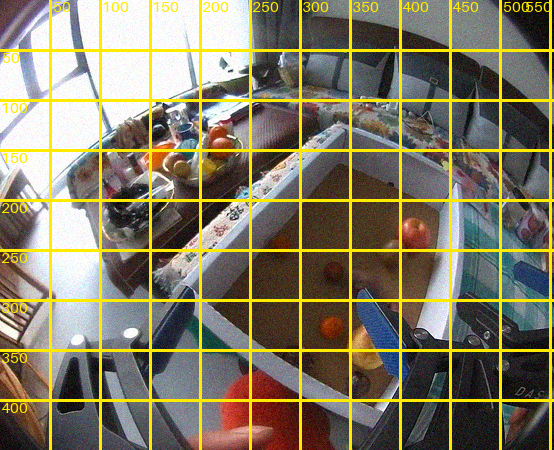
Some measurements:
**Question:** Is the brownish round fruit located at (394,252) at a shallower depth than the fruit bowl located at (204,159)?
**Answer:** Yes

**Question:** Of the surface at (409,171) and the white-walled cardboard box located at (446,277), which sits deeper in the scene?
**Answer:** The surface at (409,171)

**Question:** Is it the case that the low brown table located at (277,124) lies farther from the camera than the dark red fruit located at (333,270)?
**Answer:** Yes

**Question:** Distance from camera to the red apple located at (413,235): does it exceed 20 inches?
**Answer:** No

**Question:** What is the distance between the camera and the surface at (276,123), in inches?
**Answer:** 33.0 inches

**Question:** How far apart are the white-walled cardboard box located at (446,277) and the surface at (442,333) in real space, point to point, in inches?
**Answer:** 4.1 inches

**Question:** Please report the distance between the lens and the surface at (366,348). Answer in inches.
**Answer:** 8.3 inches

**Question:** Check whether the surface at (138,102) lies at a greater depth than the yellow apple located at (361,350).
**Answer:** Yes

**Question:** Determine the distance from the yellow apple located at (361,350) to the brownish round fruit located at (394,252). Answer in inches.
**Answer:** 6.6 inches

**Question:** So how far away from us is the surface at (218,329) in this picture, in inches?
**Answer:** 7.6 inches

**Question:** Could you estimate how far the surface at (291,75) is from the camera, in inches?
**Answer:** 44.3 inches

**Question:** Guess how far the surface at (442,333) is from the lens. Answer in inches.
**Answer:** 6.7 inches

